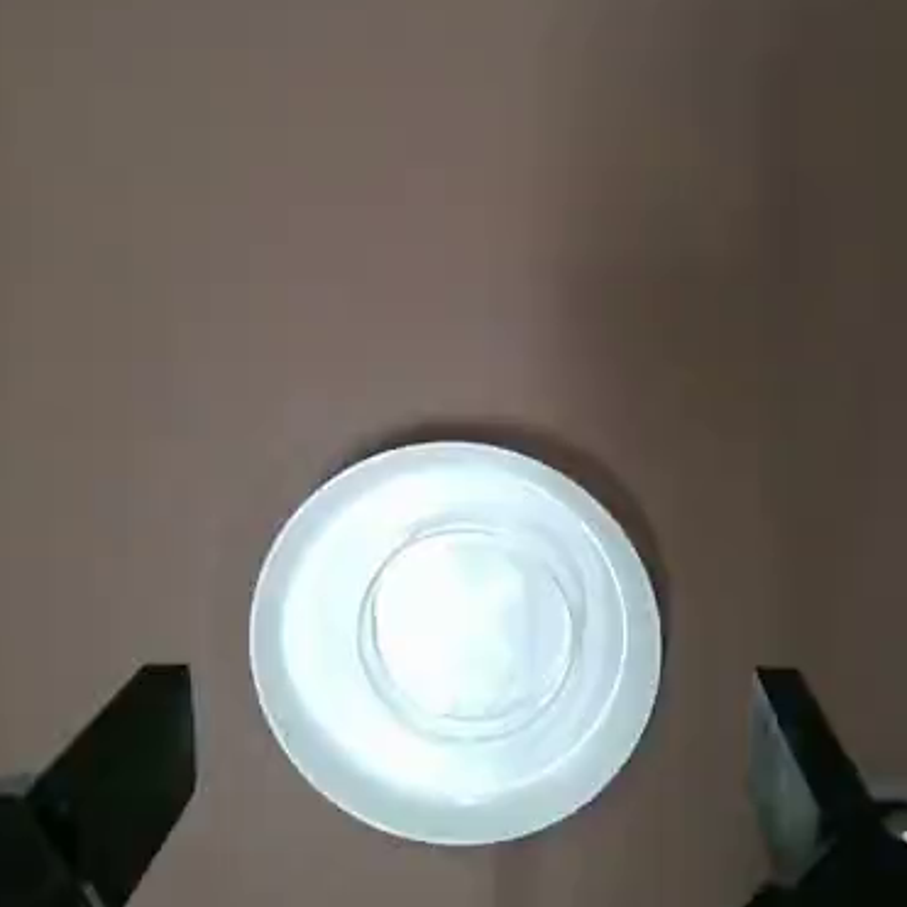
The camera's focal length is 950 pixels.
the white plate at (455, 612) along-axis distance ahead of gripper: 27 cm.
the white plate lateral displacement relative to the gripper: Left 3 cm.
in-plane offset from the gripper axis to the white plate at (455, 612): Left 3 cm, down 9 cm.
